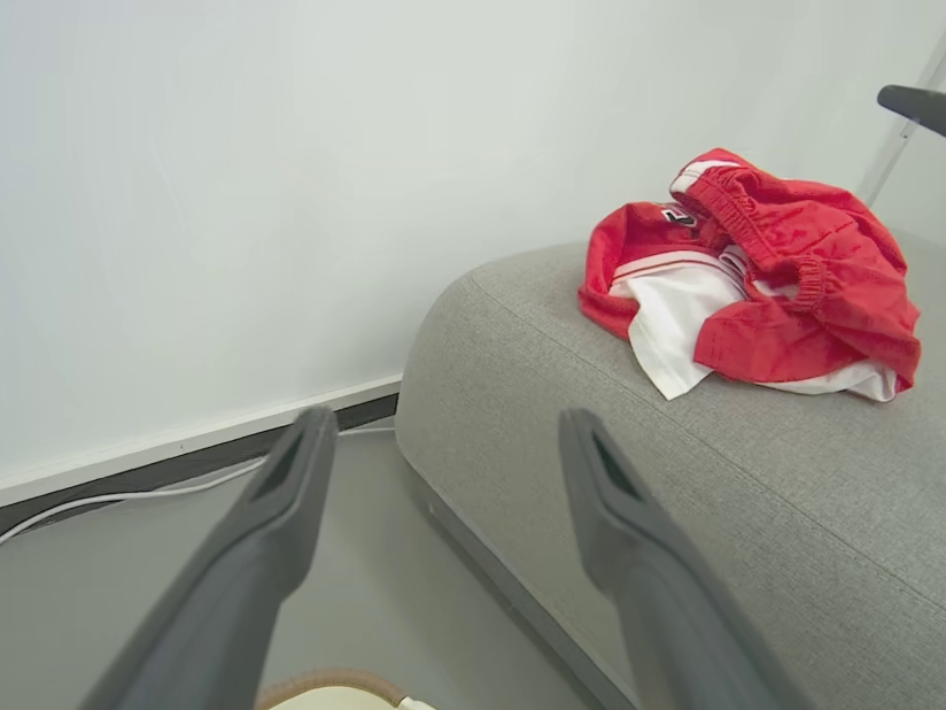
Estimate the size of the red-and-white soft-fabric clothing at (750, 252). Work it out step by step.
Physical size ≈ 15.4 cm
Edge pixels: (749, 382), (751, 165)
Size in the image = √((751 − 749)² + (382 − 165)²) = 217 px
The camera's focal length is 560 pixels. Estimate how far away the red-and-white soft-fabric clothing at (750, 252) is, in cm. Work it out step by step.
Depth = focal length × physical size / size in the image = 560 × 15.4 / 217 = 39.7 cm
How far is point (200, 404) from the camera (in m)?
0.60
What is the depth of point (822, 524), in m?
0.32
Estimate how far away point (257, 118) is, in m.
0.47
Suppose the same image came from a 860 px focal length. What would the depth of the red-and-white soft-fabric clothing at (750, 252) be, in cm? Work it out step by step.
Depth = focal length × physical size / size in the image = 860 × 15.4 / 217 = 61.0 cm
